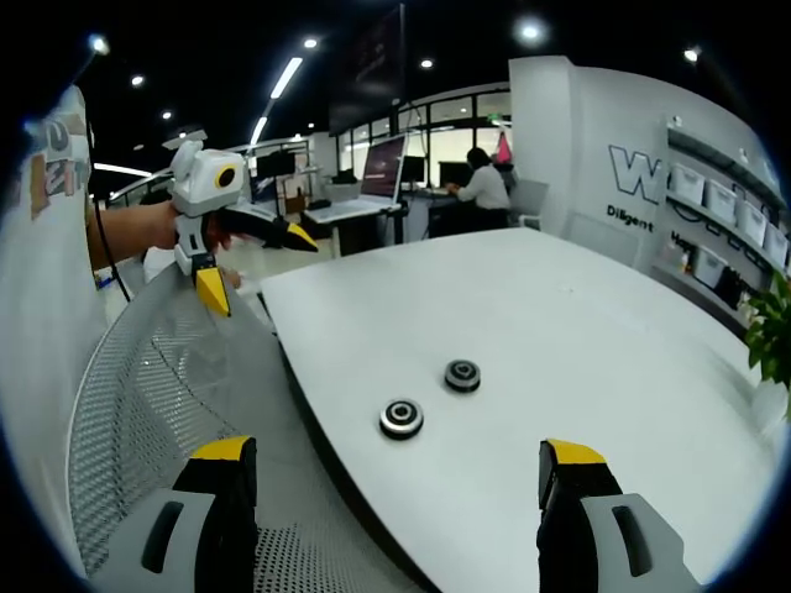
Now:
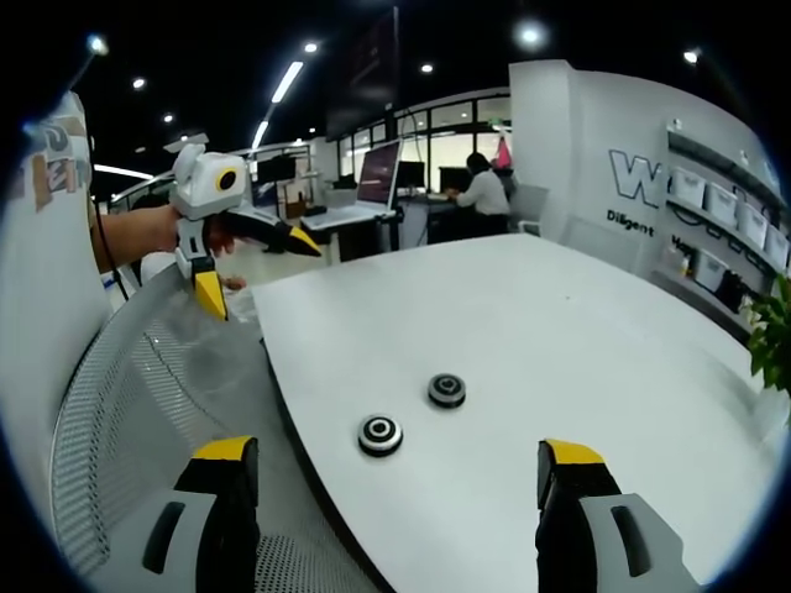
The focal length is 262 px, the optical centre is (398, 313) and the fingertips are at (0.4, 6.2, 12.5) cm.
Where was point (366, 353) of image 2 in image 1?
[380, 342]
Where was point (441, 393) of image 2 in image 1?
[458, 378]
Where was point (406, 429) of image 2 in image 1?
[425, 413]
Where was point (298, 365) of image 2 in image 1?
[312, 354]
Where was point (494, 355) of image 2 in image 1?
[505, 343]
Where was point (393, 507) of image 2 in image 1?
[417, 489]
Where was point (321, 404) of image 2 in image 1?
[340, 391]
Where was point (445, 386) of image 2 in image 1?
[461, 371]
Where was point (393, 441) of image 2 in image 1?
[414, 425]
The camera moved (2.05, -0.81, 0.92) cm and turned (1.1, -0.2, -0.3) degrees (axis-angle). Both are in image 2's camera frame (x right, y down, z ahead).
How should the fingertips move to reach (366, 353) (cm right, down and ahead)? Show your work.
In image 1: (380, 342)
Lens distortion: small
Without the rotation = (380, 342) rotated by (-1.1, 0.2, 0.3) degrees = (381, 347)
Disparity in x = 381 - 366 = 15 px
Pixels from centre = 381 - 398 = -17 px
Depth = (focal length * move right - pixels from centre * move ahead) / disparity = (262 * 2.05 - (-17) * 0.92) / 15 = (537.1 - (-15.64)) / 15 = 552.74 / 15 = 36.8 cm
Right of the camera ~ -4.6 cm
Down from the camera ~ 5.8 cm
From the fingertips = (right, down, depth) - fingertips = (-4.6, 5.8, 36.8) - (0.4, 6.2, 12.5) = (-5.0, -0.4, 24.3) cm
Between the fingers? no
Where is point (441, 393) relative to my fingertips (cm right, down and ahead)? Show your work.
In image 1: (458, 378)
Lens distortion: small
Without the rotation = (458, 378) rotated by (-1.1, 0.2, 0.3) degrees = (459, 384)
Disparity in x = 459 - 441 = 18 px
Pixels from centre = 459 - 398 = 61 px
Depth = (focal length * move right - pixels from centre * move ahead) / disparity = (262 * 2.05 - 61 * 0.92) / 18 = (537.1 - 56.12) / 18 = 480.98 / 18 = 26.7 cm
Right of the camera ~ 4.6 cm
Down from the camera ~ 8.5 cm
From the fingertips = (right, down, depth) - fingertips = (4.6, 8.5, 26.7) - (0.4, 6.2, 12.5) = (4.2, 2.3, 14.2) cm
Between the fingers? no
